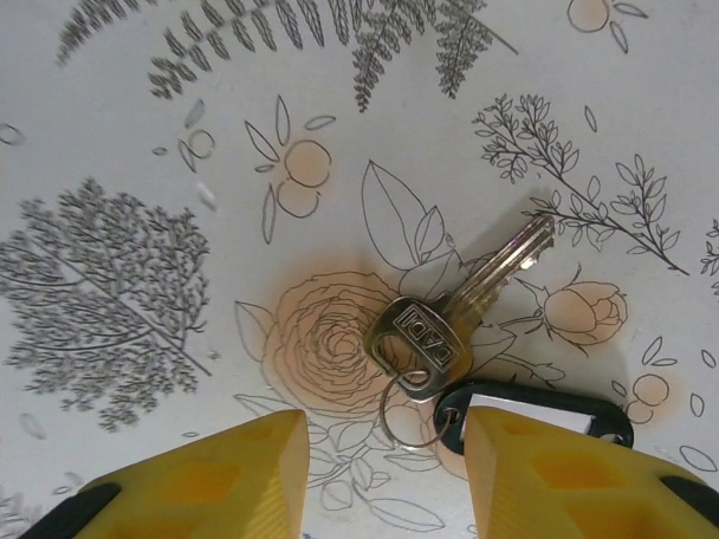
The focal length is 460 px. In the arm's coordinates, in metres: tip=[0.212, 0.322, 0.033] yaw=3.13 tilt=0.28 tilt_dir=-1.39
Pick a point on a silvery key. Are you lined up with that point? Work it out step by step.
Silvery key: pixel (455, 309)
Where the gripper would land: (390, 389)
Gap right in the image ≈ 0.015 m
Gap up in the image ≈ 0.020 m
Image right, in the arm's axes = (cos(yaw), sin(yaw)) = (cos(3.13), sin(3.13)) = (-1.000, 0.012)
Image up, in the arm's axes = (-sin(yaw), cos(yaw)) = (-0.012, -1.000)
Move = gap right × image right + gap up × image up = 0.015 × (-1.000, 0.012) + 0.020 × (-0.012, -1.000) = (-0.015, -0.020) m
Target = tip + move = (0.212, 0.322) + (-0.015, -0.020) = (0.197, 0.302) m
Distance to move = √((-0.015)² + (-0.020)²) = 0.025 m
Lined up (within 0.02 m)? 0.025 ≥ 0.02, so no
